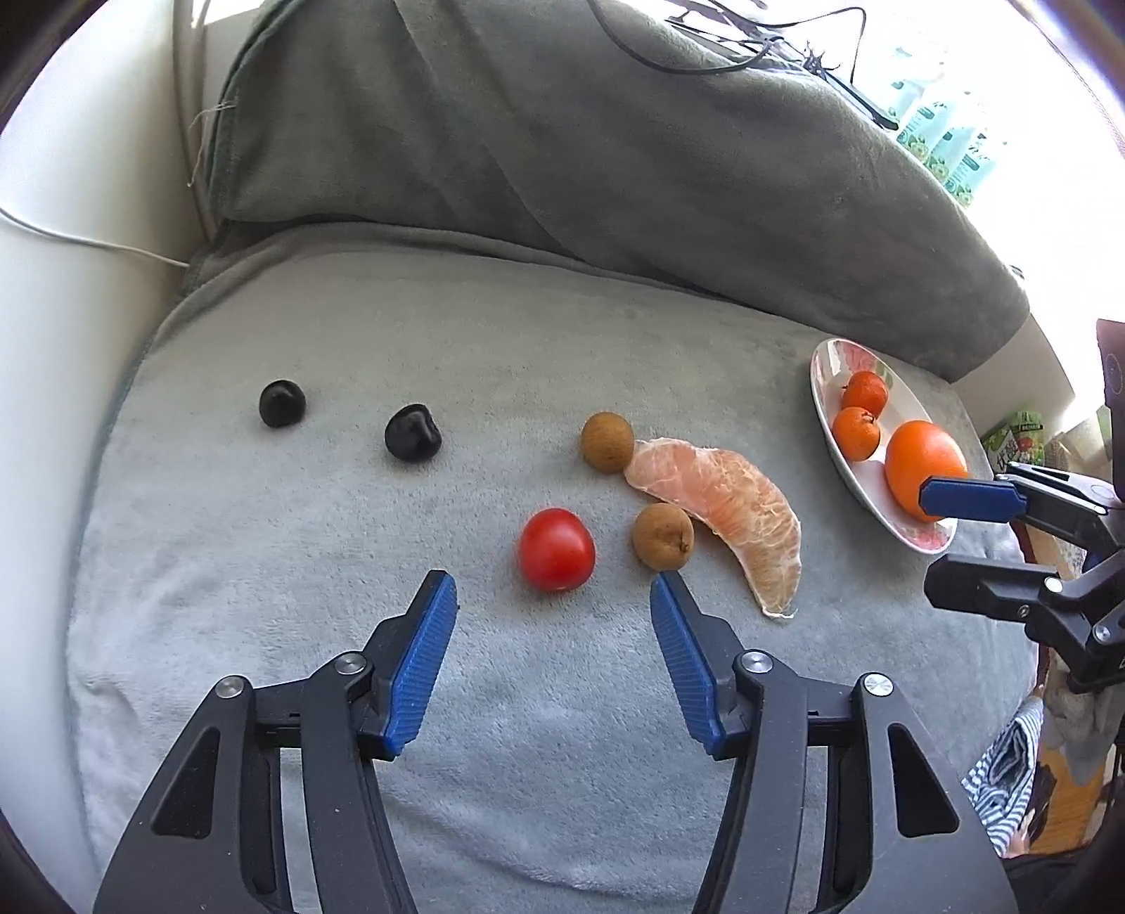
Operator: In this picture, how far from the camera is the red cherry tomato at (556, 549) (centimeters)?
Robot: The depth is 14.8cm.
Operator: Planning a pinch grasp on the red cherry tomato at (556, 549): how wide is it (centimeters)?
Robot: Roughly 2.8cm.
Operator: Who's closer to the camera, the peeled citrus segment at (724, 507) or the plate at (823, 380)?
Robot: It looks like the peeled citrus segment is nearer.
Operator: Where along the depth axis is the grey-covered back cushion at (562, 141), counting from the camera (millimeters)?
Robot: Maybe 182mm.
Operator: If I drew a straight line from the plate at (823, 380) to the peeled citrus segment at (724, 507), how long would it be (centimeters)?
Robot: 14.4cm or so.
